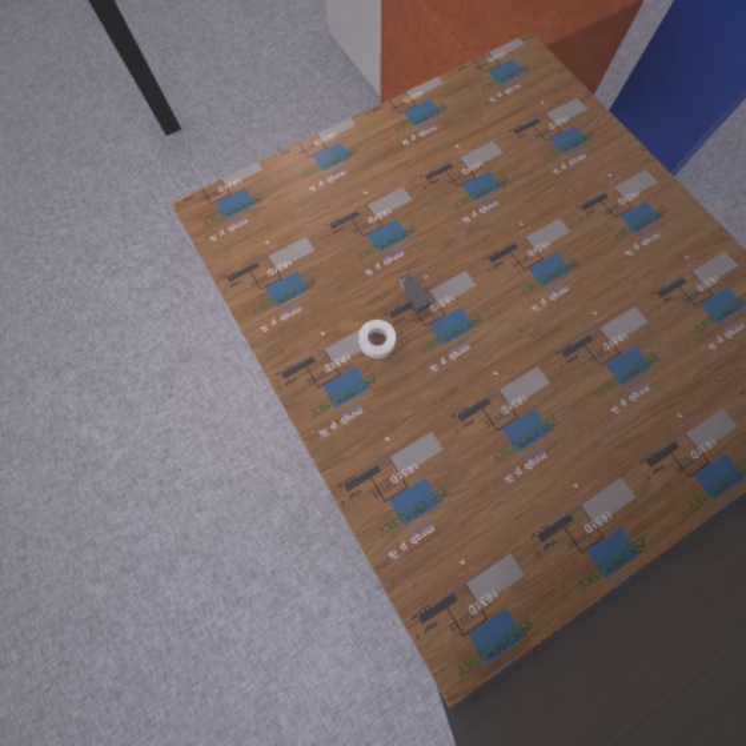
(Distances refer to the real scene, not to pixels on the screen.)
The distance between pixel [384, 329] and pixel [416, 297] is 8.0 cm.
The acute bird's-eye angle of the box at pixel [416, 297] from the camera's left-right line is 61 degrees.
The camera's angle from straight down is 17 degrees.
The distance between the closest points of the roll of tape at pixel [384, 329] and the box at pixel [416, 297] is 5.5 cm.
